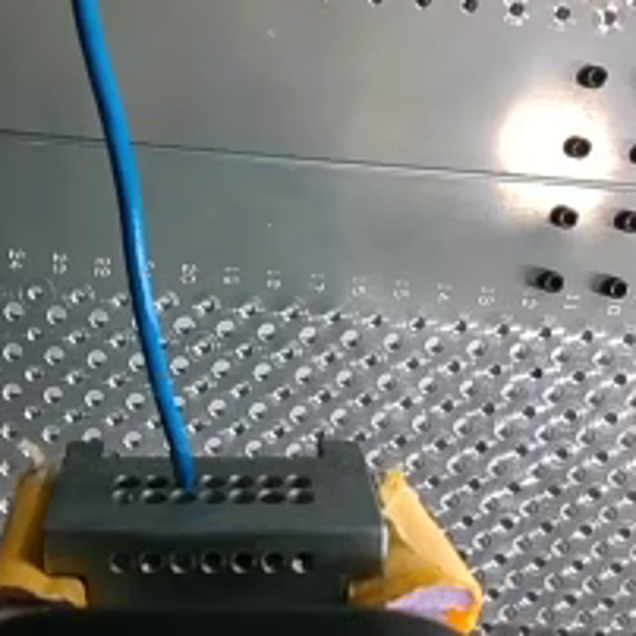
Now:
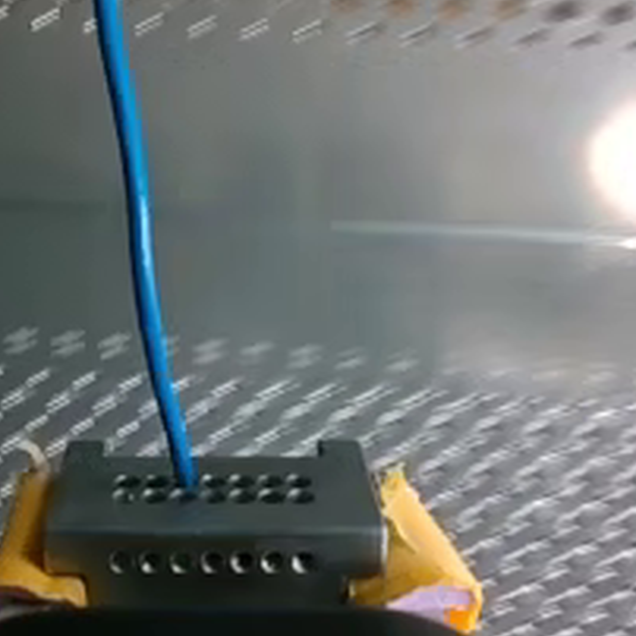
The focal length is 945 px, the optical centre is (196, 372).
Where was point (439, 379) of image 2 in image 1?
[311, 295]
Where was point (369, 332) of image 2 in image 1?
[249, 251]
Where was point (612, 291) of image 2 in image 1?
[458, 220]
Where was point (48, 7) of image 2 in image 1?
out of view
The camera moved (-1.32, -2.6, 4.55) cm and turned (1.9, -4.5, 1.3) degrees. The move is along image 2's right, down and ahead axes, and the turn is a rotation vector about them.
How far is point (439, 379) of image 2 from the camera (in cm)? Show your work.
Match in image 1: (311, 295)
Lens distortion: small
With the camera's turn undone = (311, 295) rotated by (-1.9, 4.5, -1.3) degrees = (385, 322)
Parallax in y = 322 − 379 = -57 px
Pixels from centre = 322 − 372 = -50 px
Depth = (focal length × move down − pixels from centre × move ahead) / parallax = (945 × (-2.6) − (-50) × 4.55) / (-57) = (-2457 − (-227.5)) / (-57) = -2229.5 / (-57) = 39.1 cm
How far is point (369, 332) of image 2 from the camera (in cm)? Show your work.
Match in image 1: (249, 251)
Lens distortion: small
With the camera's turn undone = (249, 251) rotated by (-1.9, 4.5, -1.3) degrees = (321, 280)
Parallax in y = 280 − 332 = -52 px
Pixels from centre = 280 − 372 = -92 px
Depth = (focal length × move down − pixels from centre × move ahead) / parallax = (945 × (-2.6) − (-92) × 4.55) / (-52) = (-2457 − (-418.6)) / (-52) = -2038.4 / (-52) = 39.2 cm
